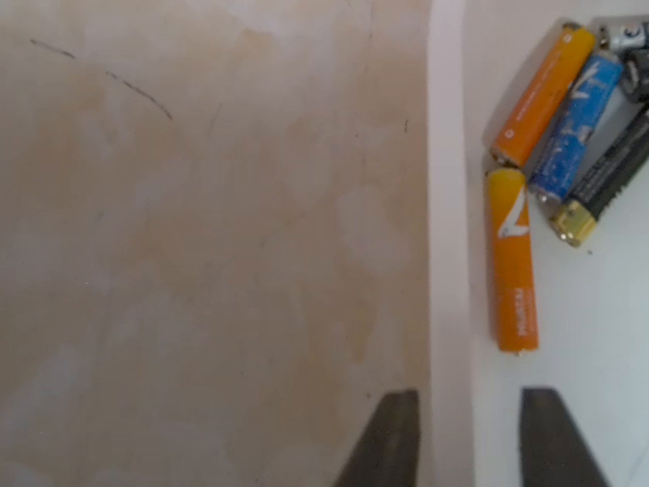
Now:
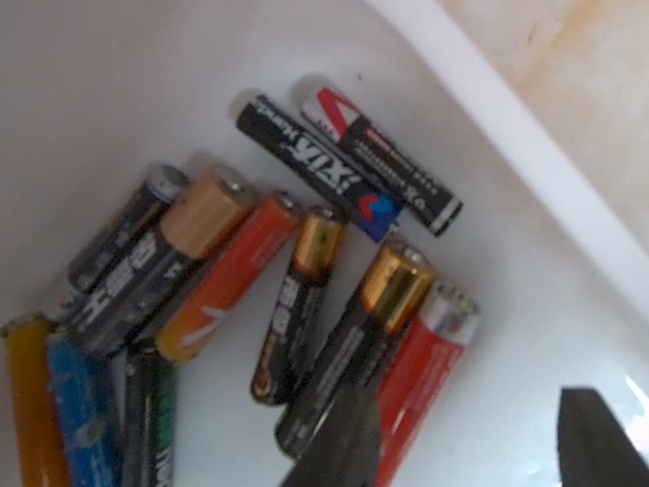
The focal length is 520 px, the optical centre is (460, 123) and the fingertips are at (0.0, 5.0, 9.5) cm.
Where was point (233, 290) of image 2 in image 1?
out of view
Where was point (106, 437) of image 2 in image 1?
[590, 146]
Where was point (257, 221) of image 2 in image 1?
out of view
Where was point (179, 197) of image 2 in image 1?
out of view
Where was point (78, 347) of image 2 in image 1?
[628, 72]
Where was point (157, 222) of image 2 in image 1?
out of view
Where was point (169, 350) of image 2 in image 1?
out of view
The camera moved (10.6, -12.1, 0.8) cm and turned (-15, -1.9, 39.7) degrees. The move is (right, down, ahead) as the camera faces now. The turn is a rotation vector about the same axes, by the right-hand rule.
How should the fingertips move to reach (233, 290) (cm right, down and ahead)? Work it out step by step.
Match in image 1: out of view, so can't triangulate
Depth ~ 11.9 cm
Right of the camera ~ -5.2 cm
Down from the camera ~ 3.6 cm
From the fingertips = (right, down, depth) - fingertips = (-5.2, 3.6, 11.9) - (0.0, 5.0, 9.5) = (-5.2, -1.4, 2.4) cm
Between the fingers? no
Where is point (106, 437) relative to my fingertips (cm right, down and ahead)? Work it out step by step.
Match in image 1: (590, 146)
Lens distortion: small
Corrected for the turn = (590, 146) rotated by (15, 1.9, -39.7) degrees = (550, -82)
Shift in y = -82 - 437 = -519 px
Pixels from centre = -82 - 123 = -205 px
Depth = (focal length * move down - pixels from centre * move ahead) / shift = (520 * (-12.1) - (-205) * 0.8) / (-519) = (-6292 - (-164)) / (-519) = -6128 / (-519) = 11.8 cm
Right of the camera ~ -8.1 cm
Down from the camera ~ 6.7 cm
From the fingertips = (right, down, depth) - fingertips = (-8.1, 6.7, 11.8) - (0.0, 5.0, 9.5) = (-8.1, 1.7, 2.3) cm
Between the fingers? no
